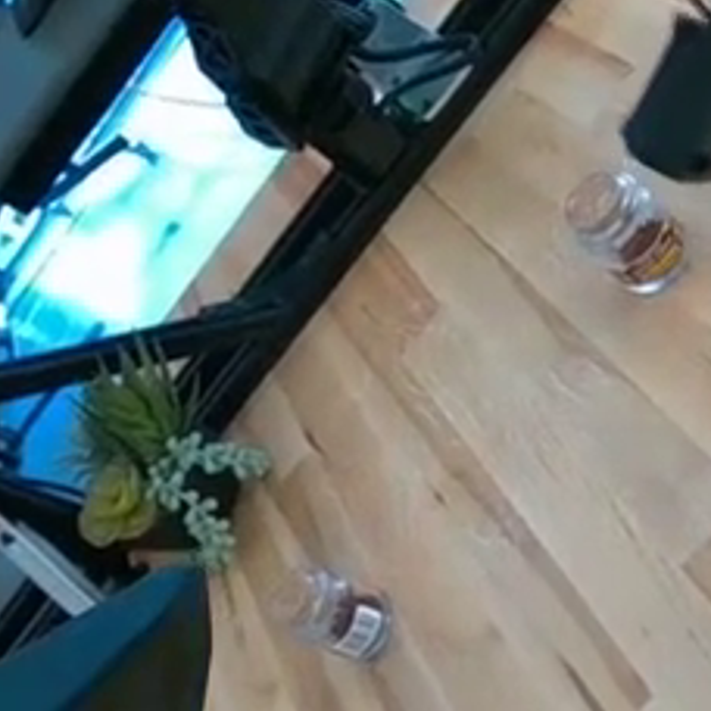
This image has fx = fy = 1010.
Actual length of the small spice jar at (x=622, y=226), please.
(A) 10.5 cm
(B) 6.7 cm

B

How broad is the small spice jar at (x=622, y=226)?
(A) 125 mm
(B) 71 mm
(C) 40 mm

C

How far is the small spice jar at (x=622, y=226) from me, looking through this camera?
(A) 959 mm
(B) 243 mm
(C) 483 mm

C

